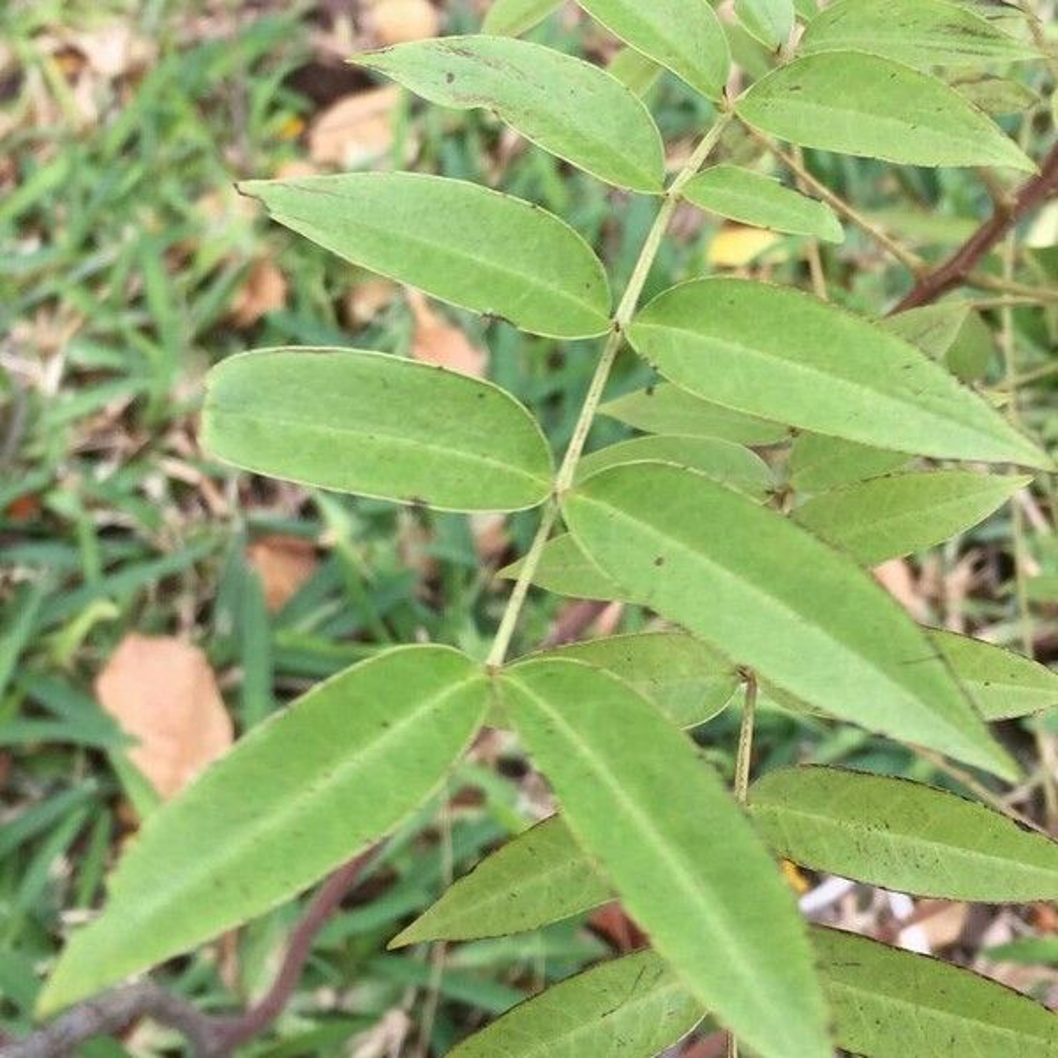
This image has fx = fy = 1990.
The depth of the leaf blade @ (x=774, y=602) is 22 centimeters.
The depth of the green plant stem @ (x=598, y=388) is 25 centimeters.
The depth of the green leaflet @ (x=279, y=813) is 20 centimeters.
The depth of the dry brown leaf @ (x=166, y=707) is 50 centimeters.
